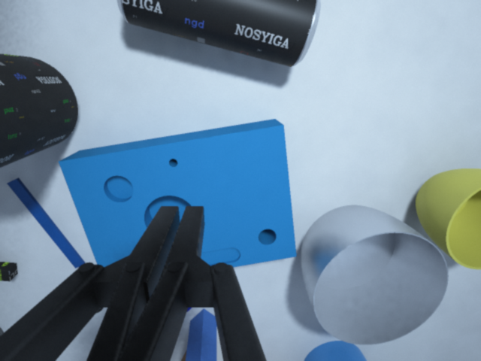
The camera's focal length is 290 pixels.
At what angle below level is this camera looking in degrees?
70
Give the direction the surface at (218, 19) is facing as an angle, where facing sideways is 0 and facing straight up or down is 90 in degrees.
63
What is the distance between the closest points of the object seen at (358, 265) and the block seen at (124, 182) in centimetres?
1
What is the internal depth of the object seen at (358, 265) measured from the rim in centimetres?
7
